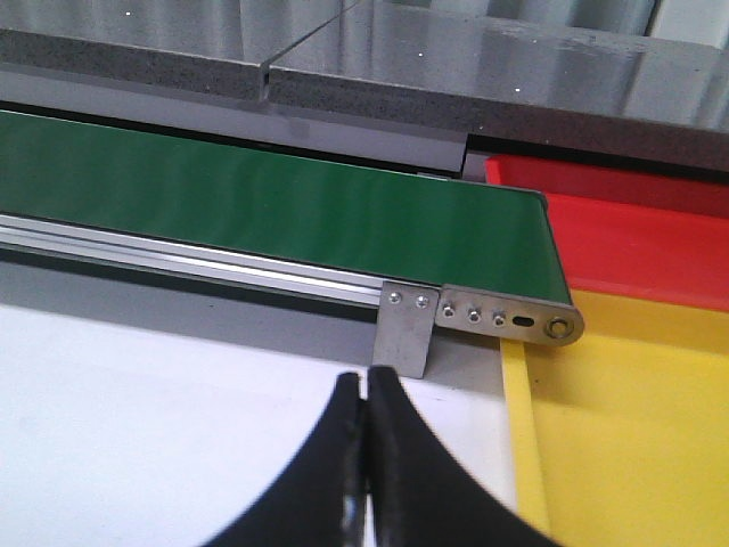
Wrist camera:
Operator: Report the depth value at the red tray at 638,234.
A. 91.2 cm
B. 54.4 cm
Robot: B
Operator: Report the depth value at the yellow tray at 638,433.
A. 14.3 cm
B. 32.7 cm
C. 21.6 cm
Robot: B
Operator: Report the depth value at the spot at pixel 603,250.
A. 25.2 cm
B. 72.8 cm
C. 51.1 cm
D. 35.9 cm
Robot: C
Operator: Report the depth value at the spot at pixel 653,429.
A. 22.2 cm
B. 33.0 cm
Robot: B
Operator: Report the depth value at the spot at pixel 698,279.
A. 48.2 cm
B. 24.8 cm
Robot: A
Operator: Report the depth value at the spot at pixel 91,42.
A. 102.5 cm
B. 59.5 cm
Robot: B
